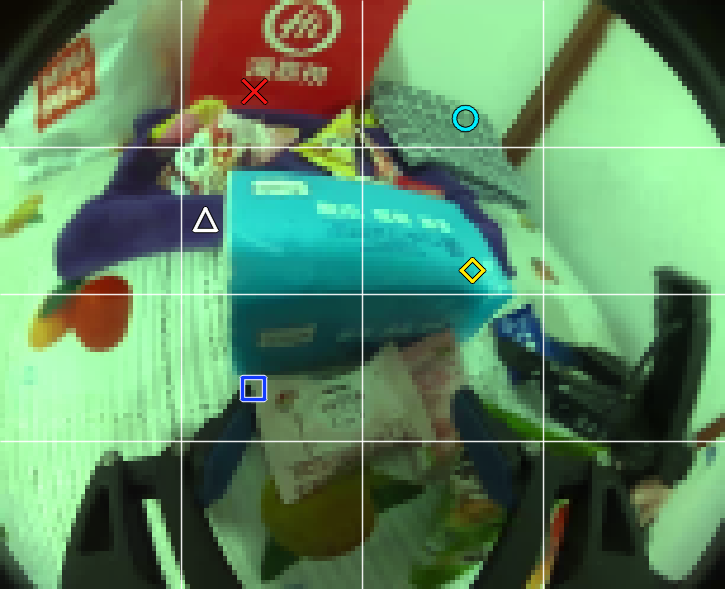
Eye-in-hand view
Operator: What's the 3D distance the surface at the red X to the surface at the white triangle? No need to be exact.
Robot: around 9 inches
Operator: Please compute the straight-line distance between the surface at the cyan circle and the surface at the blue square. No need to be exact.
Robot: around 23 inches
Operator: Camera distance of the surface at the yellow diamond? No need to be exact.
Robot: around 5 inches
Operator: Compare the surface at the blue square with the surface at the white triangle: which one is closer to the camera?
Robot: the surface at the blue square
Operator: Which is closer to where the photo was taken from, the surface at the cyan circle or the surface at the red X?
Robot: the surface at the red X
